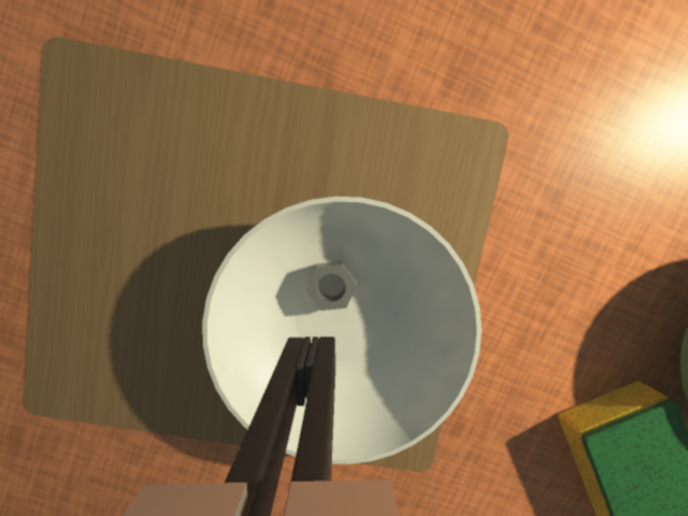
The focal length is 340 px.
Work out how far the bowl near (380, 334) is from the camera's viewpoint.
26.7 cm.

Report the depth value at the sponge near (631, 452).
25.3 cm.

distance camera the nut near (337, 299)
24.9 cm.

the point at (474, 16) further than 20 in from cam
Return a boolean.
False

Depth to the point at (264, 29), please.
24.0 cm.

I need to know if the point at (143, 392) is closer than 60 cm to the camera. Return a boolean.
True

